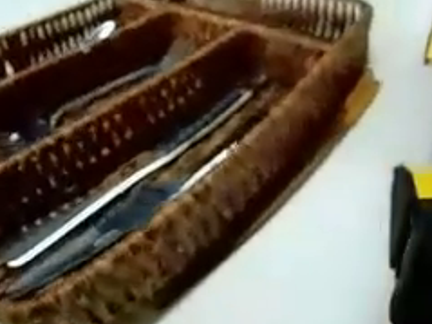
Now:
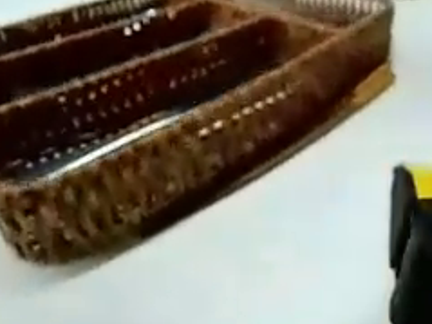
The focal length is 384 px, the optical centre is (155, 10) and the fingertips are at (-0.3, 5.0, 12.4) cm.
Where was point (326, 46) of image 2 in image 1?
[318, 68]
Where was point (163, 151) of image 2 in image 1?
[175, 223]
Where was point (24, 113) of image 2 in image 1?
out of view
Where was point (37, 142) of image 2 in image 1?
[13, 210]
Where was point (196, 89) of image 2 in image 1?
[175, 120]
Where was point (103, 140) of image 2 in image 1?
[87, 197]
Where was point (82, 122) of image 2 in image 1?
[58, 179]
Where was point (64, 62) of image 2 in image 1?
[21, 97]
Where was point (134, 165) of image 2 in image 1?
[146, 248]
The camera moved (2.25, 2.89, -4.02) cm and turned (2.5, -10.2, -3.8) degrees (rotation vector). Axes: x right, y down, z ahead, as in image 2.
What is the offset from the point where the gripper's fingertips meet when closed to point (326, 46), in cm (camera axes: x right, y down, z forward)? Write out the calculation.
Match in image 1: (318, 68)
Lens distortion: large, but it has little effect on this depth
Without the rotation = (318, 68) rotated by (-2.5, 10.2, 3.8) degrees = (403, 106)
Disparity in x = 403 - 326 = 77 px
Pixels from centre = 403 - 155 = 248 px
Depth = (focal length · move right - pixels from centre · move ahead) / disparity = (384 · 2.25 - 248 · (-4.02)) / 77 = (864 - (-996.96)) / 77 = 1860.96 / 77 = 24.2 cm
Right of the camera ≈ 11.6 cm
Down from the camera ≈ 2.4 cm
From the fingertips = (right, down, depth) - fingertips = (11.6, 2.4, 24.2) - (-0.3, 5.0, 12.4) = (11.9, -2.6, 11.8) cm
Between the fingers? no
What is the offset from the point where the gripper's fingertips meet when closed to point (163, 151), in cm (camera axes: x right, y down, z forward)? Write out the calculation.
Match in image 1: (175, 223)
Lens distortion: too large to triangulate
Depth by eye ≈ 17.3 cm
Right of the camera ≈ 0.4 cm
Down from the camera ≈ 6.7 cm
From the fingertips = (right, down, depth) - fingertips = (0.4, 6.7, 17.3) - (-0.3, 5.0, 12.4) = (0.7, 1.7, 4.9) cm
Between the fingers? no
